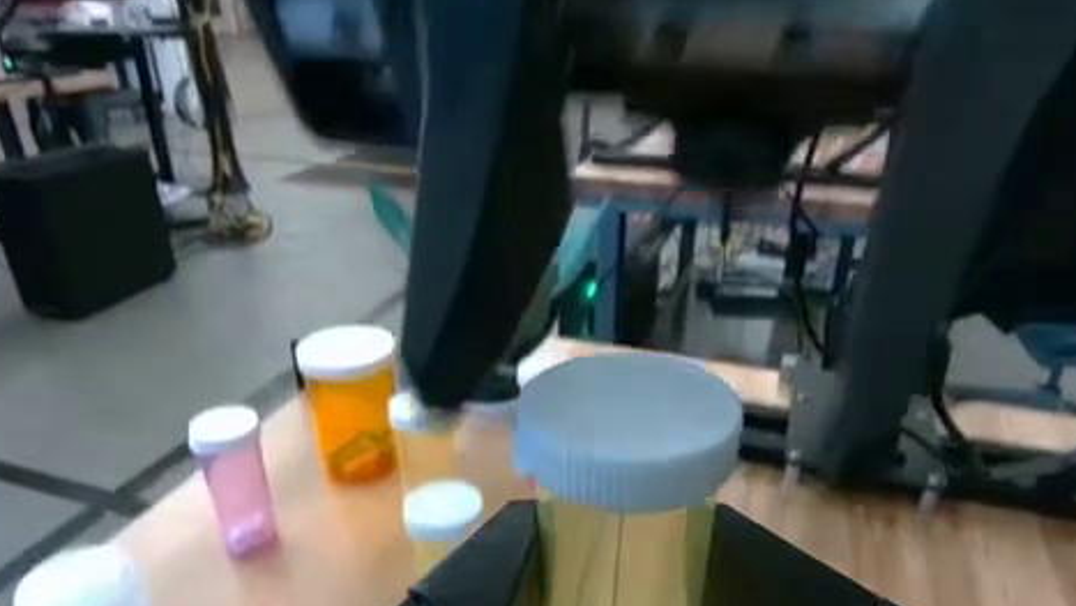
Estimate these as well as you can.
### Which half of the picture would contain the orange bottle @ 349,404, left or right, after a flip that keeps the left and right edges where they are?
left

### Suppose the image is mirrored so that its left and right trade places. Is the pink vial @ 236,478 then on the left or right side?
right

